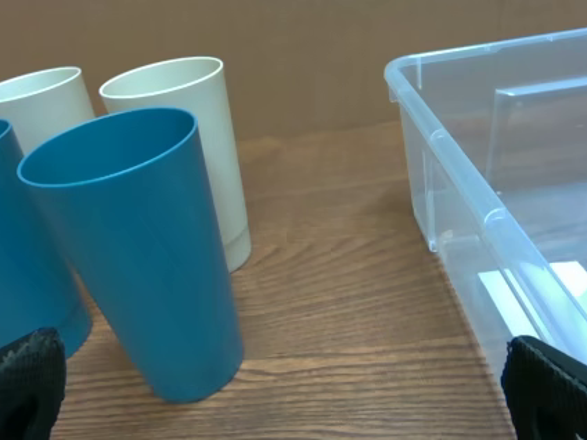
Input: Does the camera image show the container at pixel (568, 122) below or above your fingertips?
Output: above
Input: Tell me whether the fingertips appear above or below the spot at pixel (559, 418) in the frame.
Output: above
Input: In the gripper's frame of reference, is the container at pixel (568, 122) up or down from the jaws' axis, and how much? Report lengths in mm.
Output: 41 millimetres down
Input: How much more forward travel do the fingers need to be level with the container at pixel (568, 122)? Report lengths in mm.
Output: approx. 297 millimetres
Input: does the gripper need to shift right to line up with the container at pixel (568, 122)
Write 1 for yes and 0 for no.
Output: 1
